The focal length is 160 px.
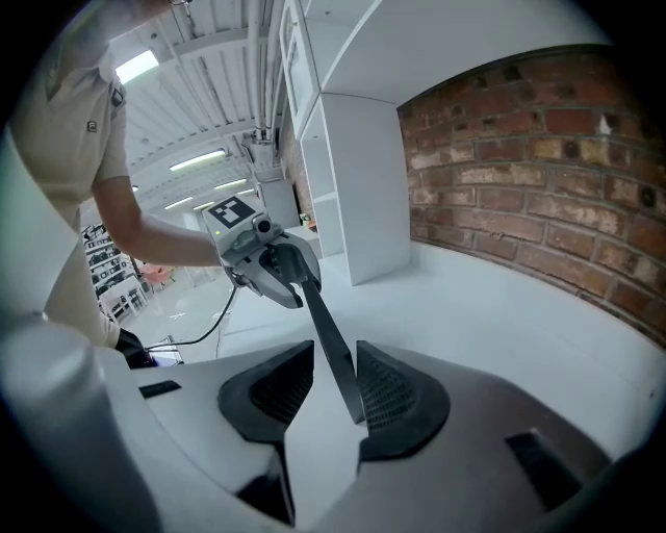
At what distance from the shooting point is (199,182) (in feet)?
10.978

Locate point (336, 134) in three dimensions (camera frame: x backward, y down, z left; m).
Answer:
(-0.307, -0.311, -0.003)

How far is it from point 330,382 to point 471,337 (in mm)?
255

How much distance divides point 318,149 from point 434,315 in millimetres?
670

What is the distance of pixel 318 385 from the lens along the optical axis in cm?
20.4

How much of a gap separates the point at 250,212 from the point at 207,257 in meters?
0.132

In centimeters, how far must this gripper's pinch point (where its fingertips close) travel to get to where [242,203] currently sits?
22.8

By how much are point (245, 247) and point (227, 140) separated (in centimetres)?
405.5

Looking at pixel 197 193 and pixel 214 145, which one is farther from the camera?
pixel 197 193

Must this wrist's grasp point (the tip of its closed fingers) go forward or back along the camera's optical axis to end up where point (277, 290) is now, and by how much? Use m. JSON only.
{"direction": "forward", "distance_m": 0.067}

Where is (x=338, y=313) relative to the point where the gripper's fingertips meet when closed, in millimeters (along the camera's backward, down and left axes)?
(-253, 58, -15)

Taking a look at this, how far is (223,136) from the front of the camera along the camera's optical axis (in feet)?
6.676

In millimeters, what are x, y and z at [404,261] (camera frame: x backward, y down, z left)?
(-497, -15, -230)

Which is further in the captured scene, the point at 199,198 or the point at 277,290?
the point at 199,198

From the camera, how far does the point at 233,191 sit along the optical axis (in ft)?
12.621

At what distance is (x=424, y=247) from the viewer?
1.450 ft

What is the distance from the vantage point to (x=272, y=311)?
400 mm

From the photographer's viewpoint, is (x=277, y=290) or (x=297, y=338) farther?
(x=297, y=338)

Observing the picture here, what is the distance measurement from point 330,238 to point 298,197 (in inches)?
86.11

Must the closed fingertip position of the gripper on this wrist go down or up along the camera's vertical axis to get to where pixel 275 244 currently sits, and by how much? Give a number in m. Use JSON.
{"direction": "up", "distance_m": 0.086}

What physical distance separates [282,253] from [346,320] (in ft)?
0.663

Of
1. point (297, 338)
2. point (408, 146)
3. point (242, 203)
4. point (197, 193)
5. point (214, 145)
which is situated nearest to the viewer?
point (242, 203)

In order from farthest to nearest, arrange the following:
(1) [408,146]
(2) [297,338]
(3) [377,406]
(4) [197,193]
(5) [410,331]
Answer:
(4) [197,193], (1) [408,146], (2) [297,338], (5) [410,331], (3) [377,406]

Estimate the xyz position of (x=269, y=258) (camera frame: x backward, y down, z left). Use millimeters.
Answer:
(-217, -11, 96)

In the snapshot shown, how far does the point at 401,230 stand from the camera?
0.455 m

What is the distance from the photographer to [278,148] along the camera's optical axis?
3.105 meters

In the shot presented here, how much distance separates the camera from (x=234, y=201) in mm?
208
